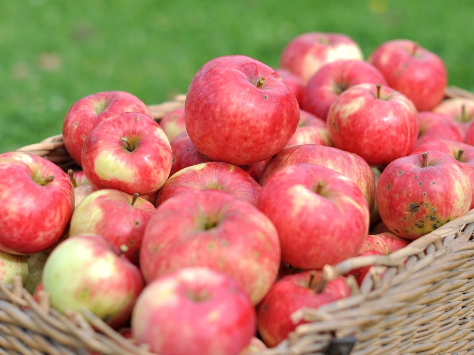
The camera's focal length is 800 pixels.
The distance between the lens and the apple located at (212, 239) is 17 in.
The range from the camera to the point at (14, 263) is 21 in.
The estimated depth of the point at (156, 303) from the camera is 16 in.
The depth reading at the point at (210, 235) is 17 in.
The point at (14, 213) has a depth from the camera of 20 in.
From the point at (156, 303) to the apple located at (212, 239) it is 2 in.
